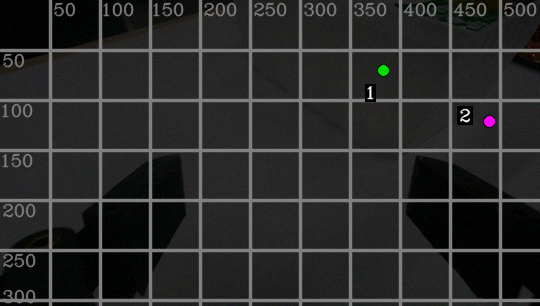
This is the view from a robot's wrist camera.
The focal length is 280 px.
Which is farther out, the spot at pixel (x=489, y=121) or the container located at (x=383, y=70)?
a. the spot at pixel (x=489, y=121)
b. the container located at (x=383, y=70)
a.
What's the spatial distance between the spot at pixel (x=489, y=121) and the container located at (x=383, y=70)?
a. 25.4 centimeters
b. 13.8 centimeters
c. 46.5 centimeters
b.
